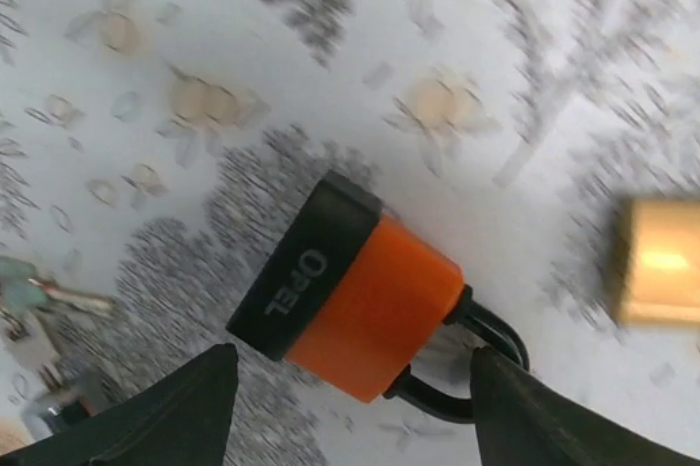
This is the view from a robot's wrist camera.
gripper left or right of the brass padlock at x=687, y=260?
left
To bring the brass padlock at x=687, y=260 to the orange padlock at x=362, y=306, should the robot move it toward the left or the right side of the image?
left
